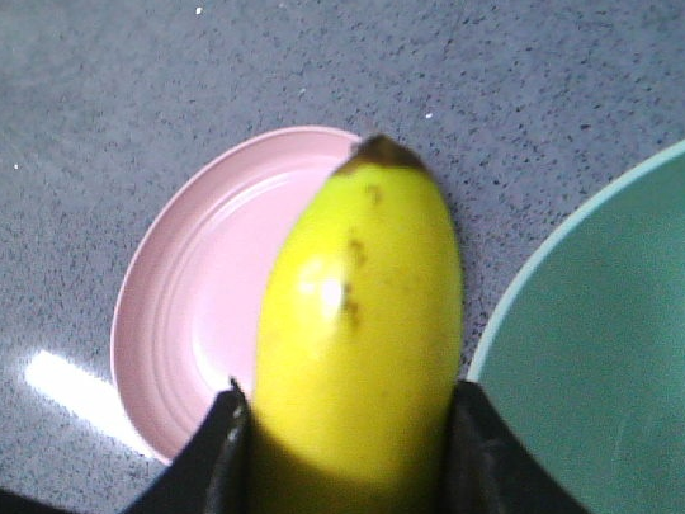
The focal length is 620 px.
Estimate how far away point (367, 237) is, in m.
0.09
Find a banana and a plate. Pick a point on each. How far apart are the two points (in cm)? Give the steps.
Banana: at (360, 324), depth ≈ 9.0 cm
Plate: at (192, 292), depth ≈ 38.0 cm
Gap across the image ≈ 8.6 cm
Depth gap = 38.0 - 9.0 = 29.0 cm
Distance = √(gap across the image² + depth gap²) = √(8.6² + 29.0²) = 30.2 cm
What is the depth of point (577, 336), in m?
0.19
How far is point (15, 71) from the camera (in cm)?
68.9
